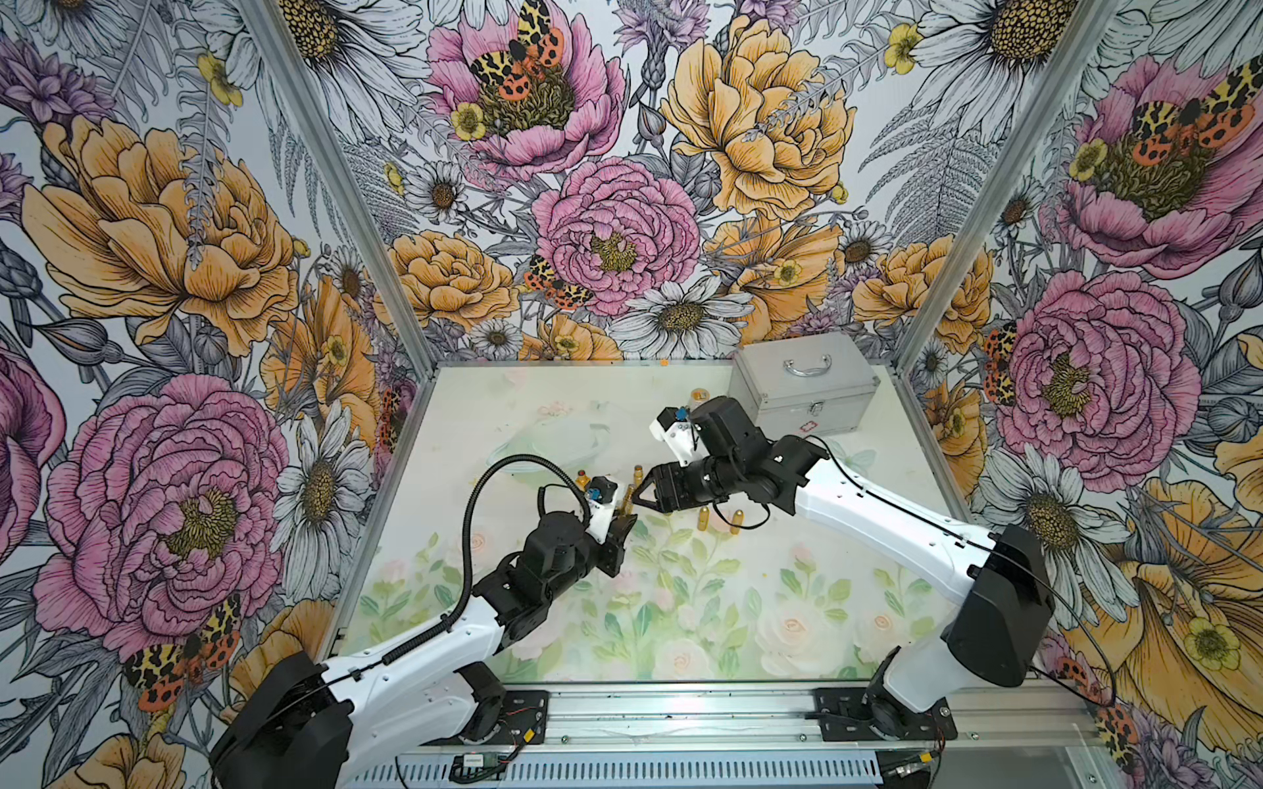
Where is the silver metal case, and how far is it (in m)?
(829, 379), 1.004 m
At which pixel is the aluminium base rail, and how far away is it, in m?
(687, 738), 0.768 m
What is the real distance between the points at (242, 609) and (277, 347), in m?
0.38
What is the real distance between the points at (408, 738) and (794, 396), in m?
0.81
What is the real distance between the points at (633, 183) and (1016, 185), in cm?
69.1
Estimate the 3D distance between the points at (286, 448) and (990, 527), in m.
1.26
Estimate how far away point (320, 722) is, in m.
0.41
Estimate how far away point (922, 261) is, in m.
1.07
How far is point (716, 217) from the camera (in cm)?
98.8
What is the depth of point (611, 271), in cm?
107.7
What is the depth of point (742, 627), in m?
0.85
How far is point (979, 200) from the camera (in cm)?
95.4
